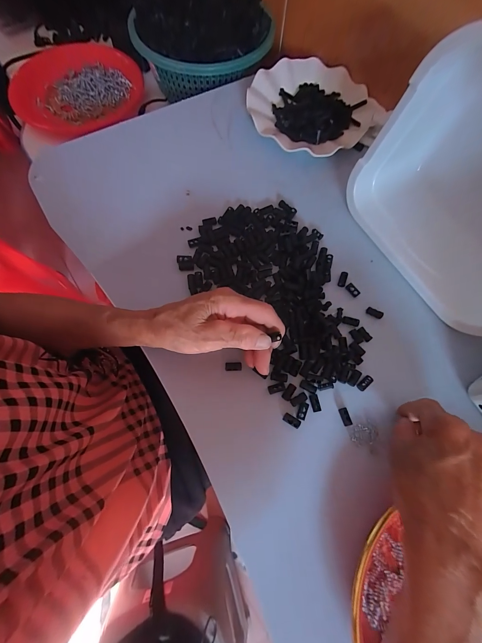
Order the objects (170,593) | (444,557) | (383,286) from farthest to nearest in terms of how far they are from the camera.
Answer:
1. (170,593)
2. (383,286)
3. (444,557)

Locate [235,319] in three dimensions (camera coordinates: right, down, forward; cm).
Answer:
(-0.5, -0.2, 24.6)

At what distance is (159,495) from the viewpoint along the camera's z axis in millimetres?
347

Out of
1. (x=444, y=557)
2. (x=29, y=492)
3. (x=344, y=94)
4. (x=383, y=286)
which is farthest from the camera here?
(x=344, y=94)

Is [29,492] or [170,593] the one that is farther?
[170,593]

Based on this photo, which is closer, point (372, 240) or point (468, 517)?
point (468, 517)

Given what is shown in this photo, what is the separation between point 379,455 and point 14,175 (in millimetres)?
2112

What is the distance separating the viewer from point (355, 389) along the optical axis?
293 millimetres

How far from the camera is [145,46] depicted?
42.9cm

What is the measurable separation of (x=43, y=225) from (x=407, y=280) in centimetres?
195.4

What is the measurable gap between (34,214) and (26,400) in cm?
194.1

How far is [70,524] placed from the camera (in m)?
0.203

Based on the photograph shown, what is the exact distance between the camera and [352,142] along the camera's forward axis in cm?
38.0

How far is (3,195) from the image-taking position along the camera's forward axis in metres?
1.557

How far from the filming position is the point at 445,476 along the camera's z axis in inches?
7.27

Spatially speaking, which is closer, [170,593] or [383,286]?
[383,286]

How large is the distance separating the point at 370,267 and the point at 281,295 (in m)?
0.125

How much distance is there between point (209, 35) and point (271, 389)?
1.874 feet

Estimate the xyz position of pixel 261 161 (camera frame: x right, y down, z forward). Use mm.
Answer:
(31, -239, 396)

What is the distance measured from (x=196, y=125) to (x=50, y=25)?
53.5 centimetres

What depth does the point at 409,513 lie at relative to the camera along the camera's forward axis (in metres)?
0.186

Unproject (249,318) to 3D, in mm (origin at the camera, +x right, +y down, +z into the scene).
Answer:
(8, -3, 247)

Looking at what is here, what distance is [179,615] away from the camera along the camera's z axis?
0.546 metres
